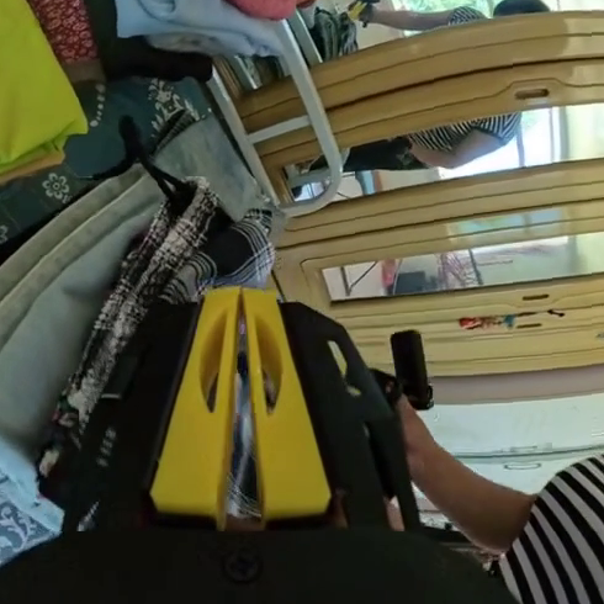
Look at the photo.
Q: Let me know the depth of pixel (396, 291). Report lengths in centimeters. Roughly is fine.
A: Approximately 110 centimeters.
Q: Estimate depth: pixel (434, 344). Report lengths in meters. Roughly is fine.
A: Estimated at 1.17 meters.
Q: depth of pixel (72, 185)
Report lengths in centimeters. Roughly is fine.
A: Looks like 34 centimeters.
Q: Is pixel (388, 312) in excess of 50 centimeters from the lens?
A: yes
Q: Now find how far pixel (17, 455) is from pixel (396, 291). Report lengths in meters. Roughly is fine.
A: Close to 1.08 meters.
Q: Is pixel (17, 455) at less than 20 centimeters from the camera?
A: yes
